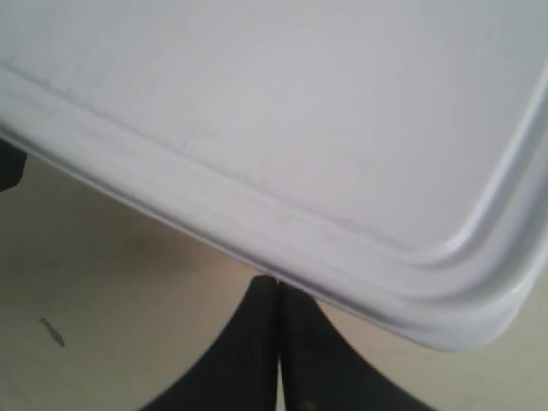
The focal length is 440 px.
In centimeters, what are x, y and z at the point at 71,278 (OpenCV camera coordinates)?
(-7.8, 2.8, 17.2)

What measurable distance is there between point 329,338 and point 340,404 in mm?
22

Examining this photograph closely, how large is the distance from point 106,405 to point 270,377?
11.2 cm

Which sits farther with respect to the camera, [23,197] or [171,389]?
[23,197]

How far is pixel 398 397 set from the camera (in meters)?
0.067

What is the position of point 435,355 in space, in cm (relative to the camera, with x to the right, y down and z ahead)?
(5.3, 4.9, 14.8)

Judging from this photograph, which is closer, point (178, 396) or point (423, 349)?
point (178, 396)

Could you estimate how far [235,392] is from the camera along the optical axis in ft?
0.220

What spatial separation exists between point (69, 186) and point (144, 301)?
0.057 meters

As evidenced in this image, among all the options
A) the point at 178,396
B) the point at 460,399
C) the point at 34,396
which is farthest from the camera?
the point at 34,396

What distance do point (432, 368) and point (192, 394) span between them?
0.348 ft

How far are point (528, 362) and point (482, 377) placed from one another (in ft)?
0.050

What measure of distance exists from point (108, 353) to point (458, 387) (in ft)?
0.394

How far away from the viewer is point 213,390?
68 millimetres

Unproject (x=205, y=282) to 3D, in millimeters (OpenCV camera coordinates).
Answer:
(-25, 28, 164)

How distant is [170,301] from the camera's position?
0.165 meters

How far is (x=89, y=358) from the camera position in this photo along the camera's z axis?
165 millimetres

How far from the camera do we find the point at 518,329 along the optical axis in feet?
0.478

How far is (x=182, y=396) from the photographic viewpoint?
2.59 inches

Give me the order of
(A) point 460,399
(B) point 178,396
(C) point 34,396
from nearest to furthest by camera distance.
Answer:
(B) point 178,396 → (A) point 460,399 → (C) point 34,396

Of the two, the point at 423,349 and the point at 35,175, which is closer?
the point at 423,349

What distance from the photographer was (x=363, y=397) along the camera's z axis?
0.219ft

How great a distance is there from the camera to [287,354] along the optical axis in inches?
3.49
